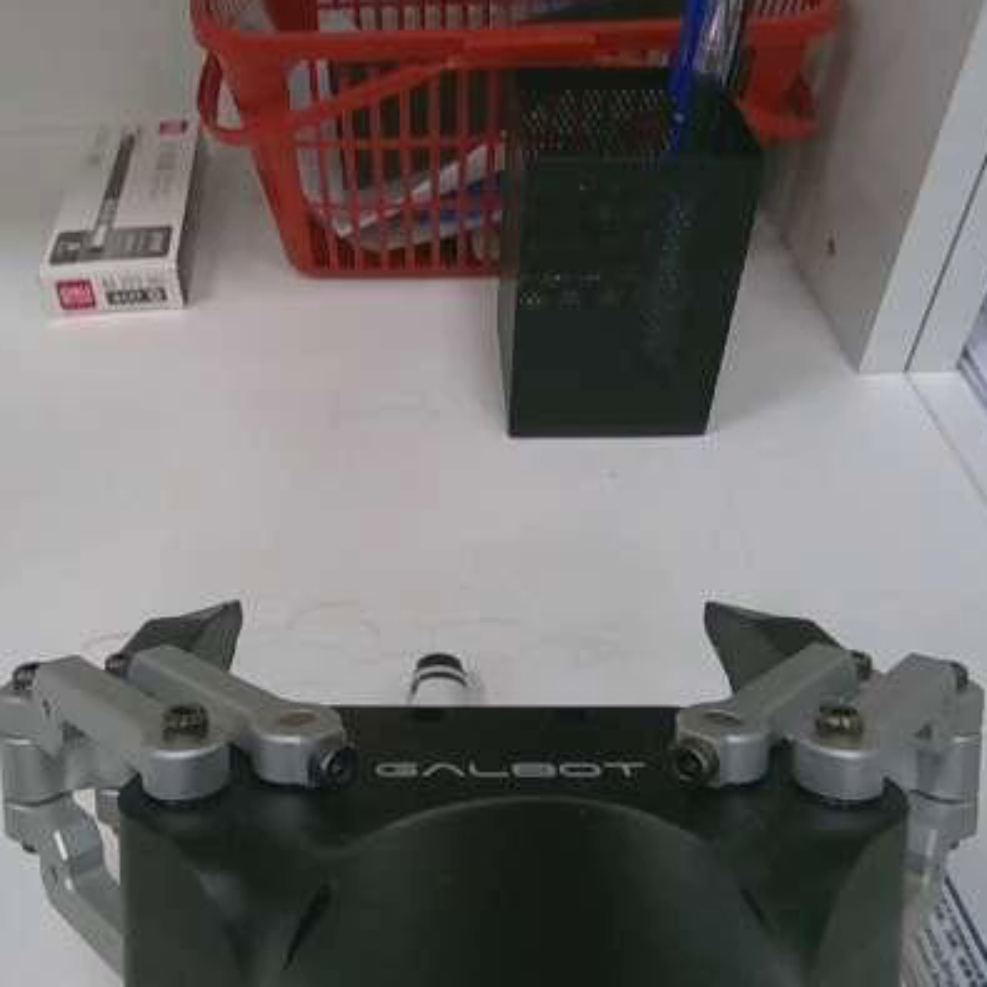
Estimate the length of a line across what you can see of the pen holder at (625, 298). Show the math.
Actual size ≈ 12.9 cm
Edges: (617, 434), (639, 67)
Size in the image = √((639 − 617)² + (434 − 67)²) = 368 px
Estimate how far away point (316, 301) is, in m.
0.42
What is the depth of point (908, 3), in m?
0.33
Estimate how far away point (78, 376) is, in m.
0.39
